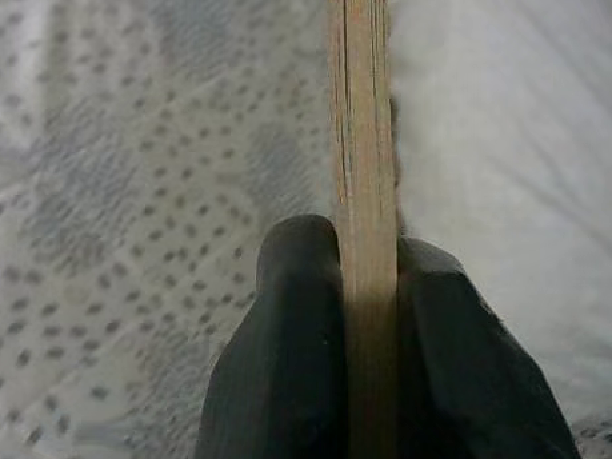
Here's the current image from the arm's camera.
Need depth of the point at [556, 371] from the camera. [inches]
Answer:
15.2 inches
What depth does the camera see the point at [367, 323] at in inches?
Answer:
3.1 inches
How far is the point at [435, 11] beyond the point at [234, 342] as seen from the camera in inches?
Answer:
15.2 inches
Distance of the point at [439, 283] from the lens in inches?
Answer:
2.9 inches
